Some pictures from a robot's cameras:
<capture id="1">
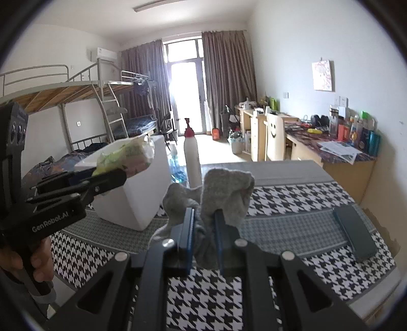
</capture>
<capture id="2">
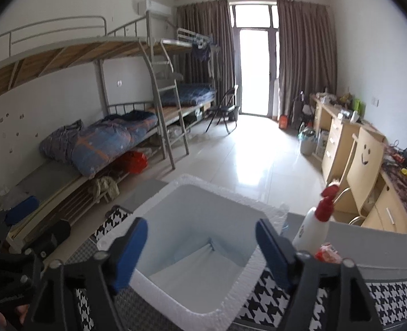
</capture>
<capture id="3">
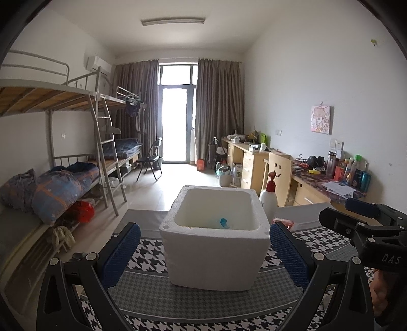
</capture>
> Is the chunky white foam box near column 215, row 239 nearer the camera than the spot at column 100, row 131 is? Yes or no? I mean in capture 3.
Yes
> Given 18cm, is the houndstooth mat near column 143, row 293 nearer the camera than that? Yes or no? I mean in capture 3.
No
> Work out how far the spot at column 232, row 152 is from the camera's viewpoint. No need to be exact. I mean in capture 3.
Approx. 269cm
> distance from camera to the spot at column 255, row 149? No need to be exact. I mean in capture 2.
Approx. 232cm
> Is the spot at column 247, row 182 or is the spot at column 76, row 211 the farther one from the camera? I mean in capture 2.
The spot at column 247, row 182
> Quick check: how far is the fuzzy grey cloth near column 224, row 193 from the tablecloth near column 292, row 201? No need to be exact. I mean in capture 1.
Approx. 31cm
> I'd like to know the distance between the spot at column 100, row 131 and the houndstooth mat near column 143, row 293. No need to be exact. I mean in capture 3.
Approx. 199cm
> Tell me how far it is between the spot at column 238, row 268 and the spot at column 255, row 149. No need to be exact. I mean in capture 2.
Approx. 220cm
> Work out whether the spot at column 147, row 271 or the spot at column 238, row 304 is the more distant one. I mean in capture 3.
The spot at column 147, row 271
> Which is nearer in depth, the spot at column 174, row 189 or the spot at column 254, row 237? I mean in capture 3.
The spot at column 254, row 237
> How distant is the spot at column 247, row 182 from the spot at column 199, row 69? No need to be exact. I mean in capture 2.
Approx. 286cm
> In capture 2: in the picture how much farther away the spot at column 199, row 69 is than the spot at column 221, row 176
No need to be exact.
Approx. 156cm
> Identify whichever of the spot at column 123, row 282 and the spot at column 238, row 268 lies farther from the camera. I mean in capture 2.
The spot at column 238, row 268
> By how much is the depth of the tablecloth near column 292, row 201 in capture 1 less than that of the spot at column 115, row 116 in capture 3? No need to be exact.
289cm
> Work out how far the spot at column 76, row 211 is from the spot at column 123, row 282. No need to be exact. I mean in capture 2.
Approx. 171cm
